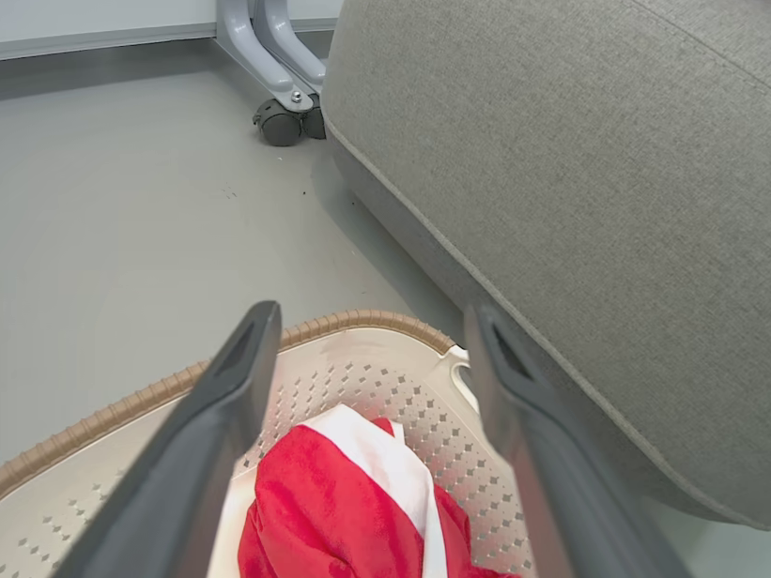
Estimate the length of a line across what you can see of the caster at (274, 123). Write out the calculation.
True span ≈ 6.3 cm
Opposite edges: (257, 112), (298, 138)
Apparent span = √((298 − 257)² + (138 − 112)²) = 49 px
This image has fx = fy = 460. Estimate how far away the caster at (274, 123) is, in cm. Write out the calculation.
Depth = focal length × true span / apparent span = 460 × 6.3 / 49 = 59.1 cm
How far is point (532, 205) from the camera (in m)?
0.332
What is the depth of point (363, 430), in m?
0.328
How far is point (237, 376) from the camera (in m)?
0.083
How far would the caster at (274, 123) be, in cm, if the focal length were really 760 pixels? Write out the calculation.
Depth = focal length × true span / apparent span = 760 × 6.3 / 49 = 97.7 cm
